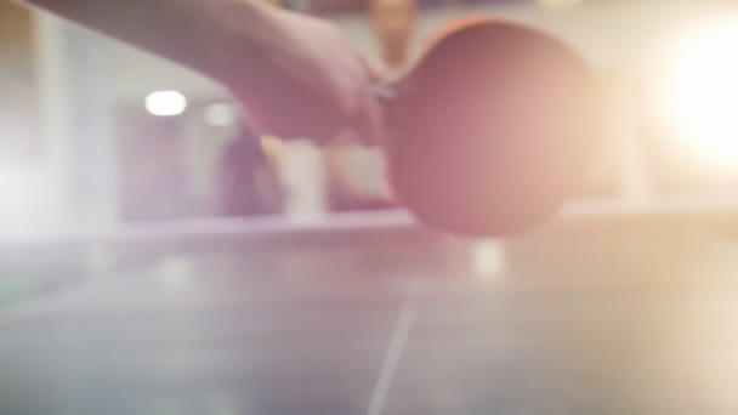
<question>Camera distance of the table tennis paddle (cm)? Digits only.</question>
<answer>69.2</answer>
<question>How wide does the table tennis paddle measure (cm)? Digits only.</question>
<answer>15.5</answer>
